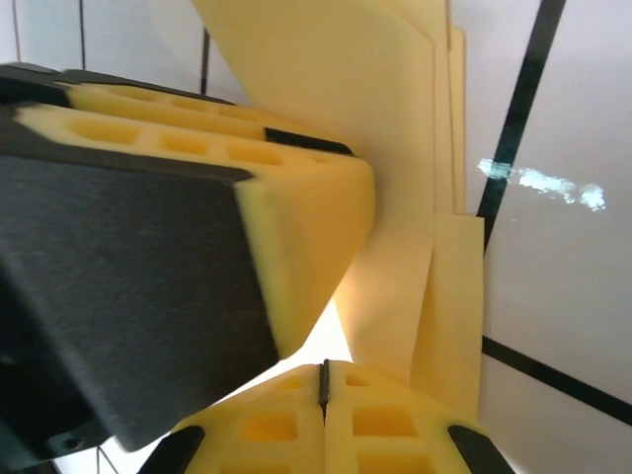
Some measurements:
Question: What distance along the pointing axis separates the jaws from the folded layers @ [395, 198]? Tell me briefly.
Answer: Close to 19 mm.

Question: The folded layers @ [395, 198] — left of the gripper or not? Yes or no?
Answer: no

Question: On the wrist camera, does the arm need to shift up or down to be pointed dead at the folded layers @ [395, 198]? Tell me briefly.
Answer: Needs to go up.

